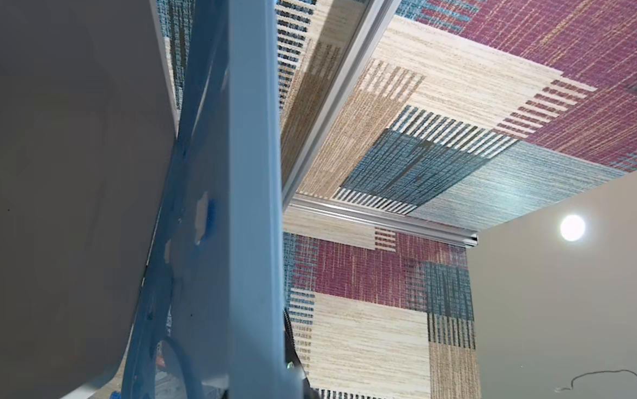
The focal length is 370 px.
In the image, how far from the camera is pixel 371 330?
3.051 ft

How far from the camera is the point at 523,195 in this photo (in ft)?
2.805

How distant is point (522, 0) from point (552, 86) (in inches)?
6.19

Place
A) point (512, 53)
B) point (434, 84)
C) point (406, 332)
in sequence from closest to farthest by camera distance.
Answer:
point (512, 53), point (434, 84), point (406, 332)

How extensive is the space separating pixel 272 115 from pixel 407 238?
1.015 metres

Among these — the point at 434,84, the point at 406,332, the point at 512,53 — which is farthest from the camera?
the point at 406,332

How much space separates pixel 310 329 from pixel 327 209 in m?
0.290

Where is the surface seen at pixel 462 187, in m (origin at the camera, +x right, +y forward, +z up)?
(0.310, 0.855, 0.025)

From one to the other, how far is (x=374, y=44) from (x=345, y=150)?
1.063ft

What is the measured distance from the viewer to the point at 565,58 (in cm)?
52.5

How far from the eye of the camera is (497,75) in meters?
0.562

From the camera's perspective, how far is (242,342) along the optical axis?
69 millimetres

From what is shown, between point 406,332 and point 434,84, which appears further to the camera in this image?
point 406,332

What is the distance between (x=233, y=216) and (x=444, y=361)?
1013 millimetres

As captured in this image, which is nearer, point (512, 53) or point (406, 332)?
point (512, 53)

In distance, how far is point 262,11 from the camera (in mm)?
87

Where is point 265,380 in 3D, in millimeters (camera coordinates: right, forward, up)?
(-10, 68, -32)

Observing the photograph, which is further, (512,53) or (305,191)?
(305,191)

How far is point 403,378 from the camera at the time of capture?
0.909 m

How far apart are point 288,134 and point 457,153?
332 mm

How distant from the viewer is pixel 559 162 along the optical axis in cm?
73.0

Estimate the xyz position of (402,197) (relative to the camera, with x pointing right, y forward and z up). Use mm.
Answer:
(199, 936, 5)

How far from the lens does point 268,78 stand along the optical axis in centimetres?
8.4
